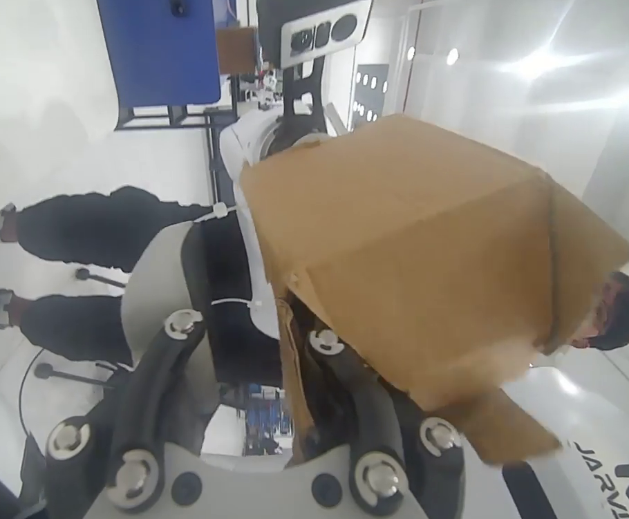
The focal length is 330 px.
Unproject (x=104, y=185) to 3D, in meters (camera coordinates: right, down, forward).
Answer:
(-1.202, -0.431, 1.727)

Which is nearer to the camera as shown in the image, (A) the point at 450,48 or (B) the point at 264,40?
(B) the point at 264,40

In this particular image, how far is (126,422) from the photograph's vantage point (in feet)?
0.207

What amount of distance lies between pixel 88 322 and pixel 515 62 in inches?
246.25

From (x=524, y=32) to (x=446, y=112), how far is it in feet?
4.990

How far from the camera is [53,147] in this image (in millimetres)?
303

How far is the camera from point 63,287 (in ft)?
4.131

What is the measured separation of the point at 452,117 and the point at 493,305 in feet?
22.297

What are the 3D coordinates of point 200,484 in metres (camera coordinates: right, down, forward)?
(-0.021, 0.042, 0.057)

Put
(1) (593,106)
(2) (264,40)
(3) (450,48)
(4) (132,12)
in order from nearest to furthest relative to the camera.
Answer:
(2) (264,40)
(4) (132,12)
(1) (593,106)
(3) (450,48)

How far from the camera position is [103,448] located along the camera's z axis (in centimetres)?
6.1

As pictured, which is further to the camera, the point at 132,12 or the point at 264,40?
the point at 132,12

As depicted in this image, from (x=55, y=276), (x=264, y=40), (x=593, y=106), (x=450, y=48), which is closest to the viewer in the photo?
(x=264, y=40)

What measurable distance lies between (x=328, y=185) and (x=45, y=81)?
361 millimetres

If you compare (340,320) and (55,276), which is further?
(55,276)

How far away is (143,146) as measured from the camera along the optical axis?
2357mm

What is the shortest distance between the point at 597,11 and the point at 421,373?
6.004m

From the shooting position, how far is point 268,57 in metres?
0.211

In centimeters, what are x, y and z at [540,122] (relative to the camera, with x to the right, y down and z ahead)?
(302.5, -183.9, 479.7)

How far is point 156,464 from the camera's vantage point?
57mm

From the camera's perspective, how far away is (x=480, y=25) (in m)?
5.455

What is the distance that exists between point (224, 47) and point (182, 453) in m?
0.711

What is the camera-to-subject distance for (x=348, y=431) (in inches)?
2.94
